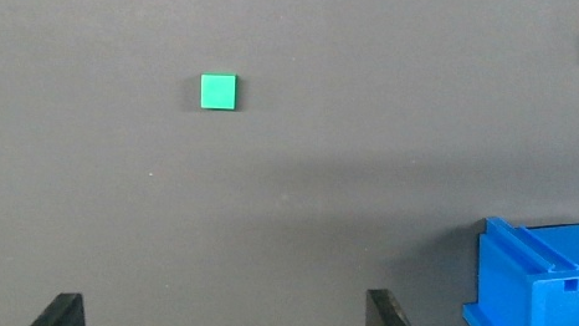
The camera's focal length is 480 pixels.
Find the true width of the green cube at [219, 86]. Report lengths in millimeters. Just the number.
36

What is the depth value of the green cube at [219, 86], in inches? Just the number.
20.5

